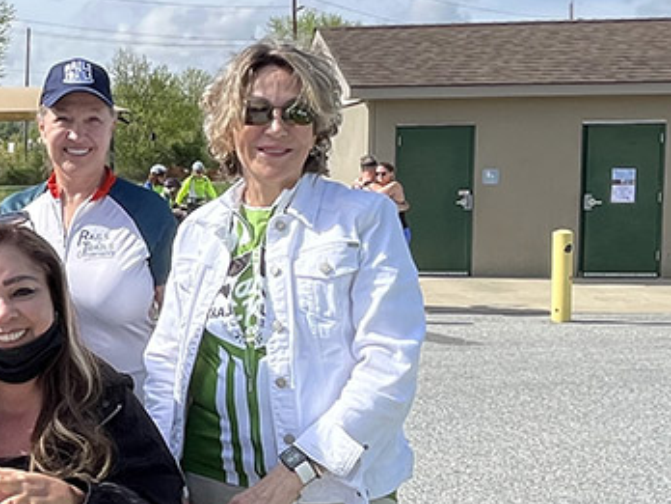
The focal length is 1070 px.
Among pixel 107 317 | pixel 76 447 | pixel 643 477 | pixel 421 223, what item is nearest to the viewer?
pixel 76 447

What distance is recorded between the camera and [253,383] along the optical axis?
2390mm

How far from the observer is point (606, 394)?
8.22 metres

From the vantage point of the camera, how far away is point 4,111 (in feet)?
52.4

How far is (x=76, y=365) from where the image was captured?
2283mm

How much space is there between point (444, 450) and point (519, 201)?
1085 centimetres

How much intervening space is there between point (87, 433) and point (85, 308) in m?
0.51

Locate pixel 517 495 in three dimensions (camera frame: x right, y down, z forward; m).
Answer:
(0.88, 1.21, 5.59)

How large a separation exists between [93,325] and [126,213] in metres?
0.31

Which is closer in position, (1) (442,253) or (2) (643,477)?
(2) (643,477)

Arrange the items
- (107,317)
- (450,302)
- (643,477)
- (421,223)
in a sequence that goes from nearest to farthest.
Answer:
(107,317)
(643,477)
(450,302)
(421,223)

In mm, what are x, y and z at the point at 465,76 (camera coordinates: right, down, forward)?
(1944, -2704, 16933)

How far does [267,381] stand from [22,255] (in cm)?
61

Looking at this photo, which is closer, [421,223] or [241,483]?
[241,483]

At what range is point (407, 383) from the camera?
231 centimetres

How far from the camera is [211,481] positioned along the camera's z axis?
247 centimetres

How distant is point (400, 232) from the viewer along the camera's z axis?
7.88 ft

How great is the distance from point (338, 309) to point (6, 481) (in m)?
0.79

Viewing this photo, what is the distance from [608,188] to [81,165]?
1505cm

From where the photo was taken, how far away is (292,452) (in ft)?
7.40

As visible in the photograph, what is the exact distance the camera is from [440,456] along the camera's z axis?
6.27 m

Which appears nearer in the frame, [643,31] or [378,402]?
[378,402]

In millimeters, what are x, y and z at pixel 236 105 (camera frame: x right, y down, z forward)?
(-232, -341, 2472)
